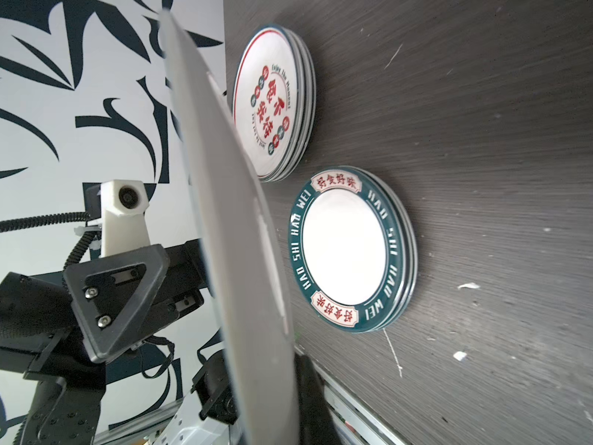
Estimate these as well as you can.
larger camera distance the surface at (418, 325) or the surface at (326, 69): The surface at (326, 69)
larger camera distance the surface at (197, 386) or the surface at (387, 139): The surface at (197, 386)
larger camera distance the surface at (536, 353) or the surface at (333, 422): The surface at (536, 353)
